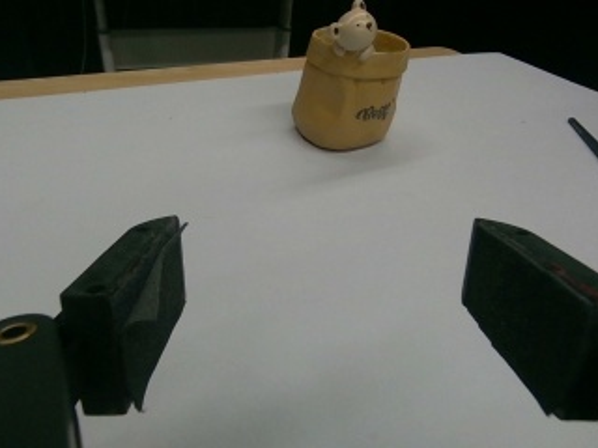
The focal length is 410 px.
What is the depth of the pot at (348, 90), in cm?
31.7
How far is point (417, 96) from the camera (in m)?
0.45
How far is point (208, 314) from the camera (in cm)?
19.2
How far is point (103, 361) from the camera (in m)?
0.07
